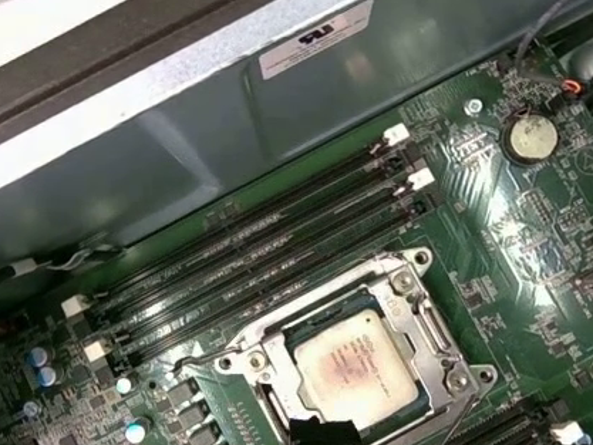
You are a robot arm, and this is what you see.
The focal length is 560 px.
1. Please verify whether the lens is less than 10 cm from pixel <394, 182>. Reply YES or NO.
NO
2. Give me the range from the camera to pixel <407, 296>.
24 cm
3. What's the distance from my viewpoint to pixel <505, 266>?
24 cm
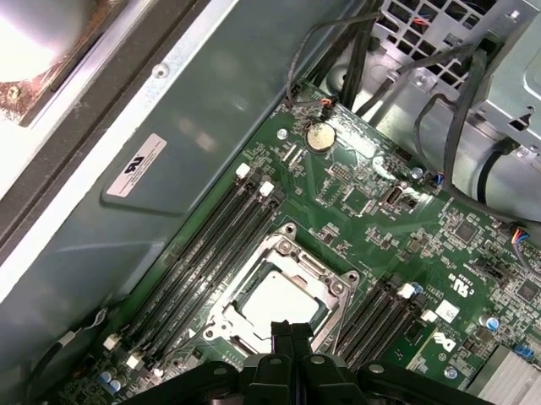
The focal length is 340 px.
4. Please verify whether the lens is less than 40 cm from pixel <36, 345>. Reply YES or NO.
YES
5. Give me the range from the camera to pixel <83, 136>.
10 cm
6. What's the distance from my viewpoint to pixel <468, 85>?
17 cm
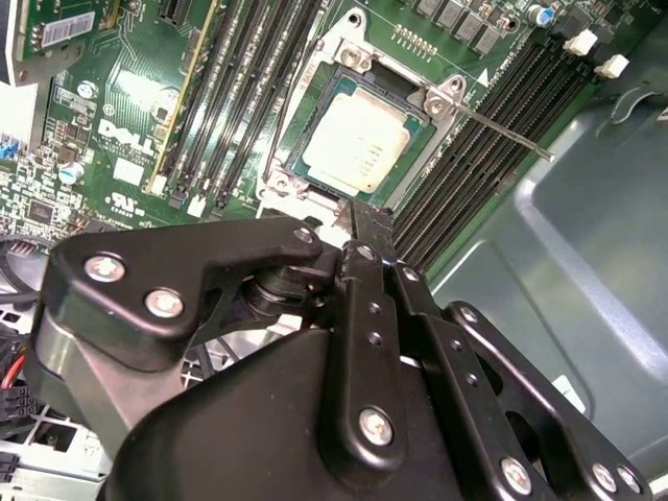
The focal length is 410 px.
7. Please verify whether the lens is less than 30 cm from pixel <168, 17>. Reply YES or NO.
YES
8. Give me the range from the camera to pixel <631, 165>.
17 cm
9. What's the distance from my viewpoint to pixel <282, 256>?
10 cm
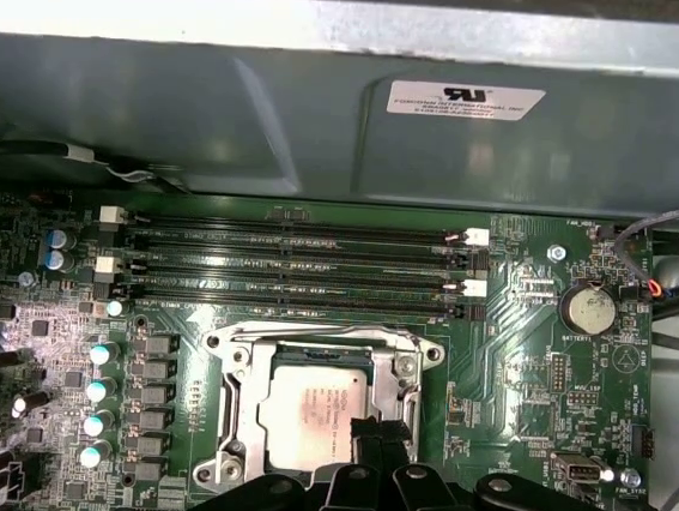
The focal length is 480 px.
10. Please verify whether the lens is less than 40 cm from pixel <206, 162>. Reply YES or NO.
YES
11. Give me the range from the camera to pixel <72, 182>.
20 cm
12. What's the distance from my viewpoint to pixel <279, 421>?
19 cm
